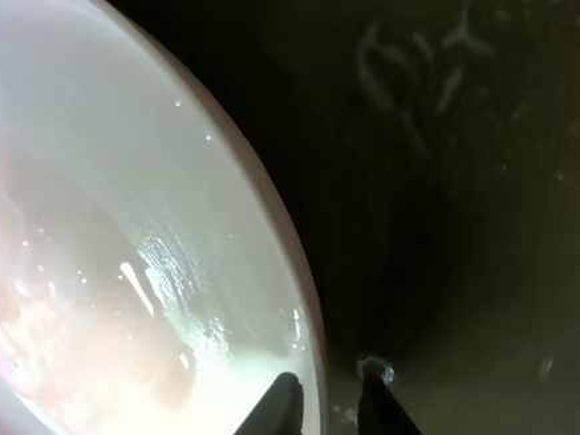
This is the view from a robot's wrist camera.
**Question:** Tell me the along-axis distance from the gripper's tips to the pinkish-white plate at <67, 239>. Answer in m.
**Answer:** Something like 0.045 m.

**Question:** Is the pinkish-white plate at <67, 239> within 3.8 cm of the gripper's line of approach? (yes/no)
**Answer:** No

